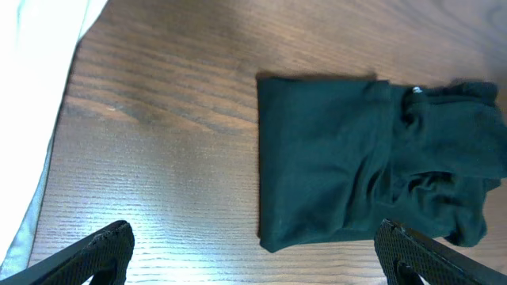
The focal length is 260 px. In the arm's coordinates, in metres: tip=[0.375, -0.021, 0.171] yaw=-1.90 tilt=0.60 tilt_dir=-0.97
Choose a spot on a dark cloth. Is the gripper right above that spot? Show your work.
Dark cloth: pixel (379, 150)
Going straight down, the gripper lands at: (187, 177)
Gap right in the picture ≈ 0.234 m
Gap up in the picture ≈ 0.027 m
Picture right, in the arm's axes = (cos(yaw), sin(yaw)) = (cos(-1.90), sin(-1.90)) = (-0.323, -0.946)
Picture up, in the arm's axes = (-sin(yaw), cos(yaw)) = (0.946, -0.323)
Move = gap right * picture right + gap up * picture up = 0.234 * (-0.323, -0.946) + 0.027 * (0.946, -0.323) = (-0.050, -0.230) m
New position = tip + move = (0.375, -0.021) + (-0.050, -0.230) = (0.325, -0.251) m
Distance to move = sqrt((-0.050)^2 + (-0.230)^2) = 0.235 m
Lined up (within 0.02 m)? 0.235 >= 0.02, so no
